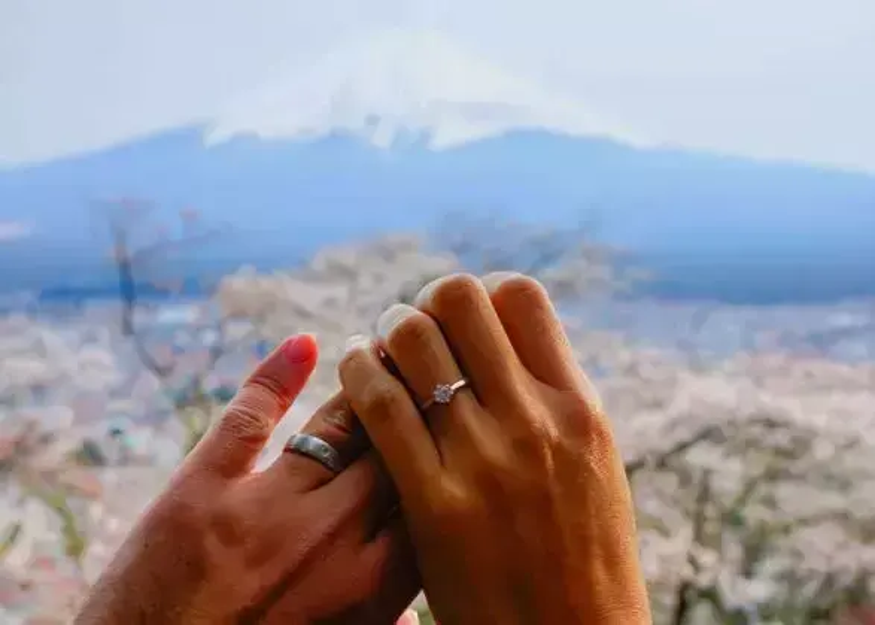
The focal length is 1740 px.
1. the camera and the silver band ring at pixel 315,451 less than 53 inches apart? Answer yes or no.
yes
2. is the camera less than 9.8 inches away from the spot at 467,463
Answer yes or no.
no
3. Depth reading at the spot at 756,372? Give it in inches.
The z-distance from the camera to the spot at 756,372 is 28.2 inches.
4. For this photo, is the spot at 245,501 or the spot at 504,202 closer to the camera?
In this photo, of the spot at 245,501 and the spot at 504,202, the one closer to the camera is the spot at 245,501.
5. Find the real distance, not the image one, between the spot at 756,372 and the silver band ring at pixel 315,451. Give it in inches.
The Euclidean distance from the spot at 756,372 to the silver band ring at pixel 315,451 measures 8.3 inches.
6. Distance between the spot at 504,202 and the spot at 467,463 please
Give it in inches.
The Euclidean distance from the spot at 504,202 to the spot at 467,463 measures 7.2 inches.
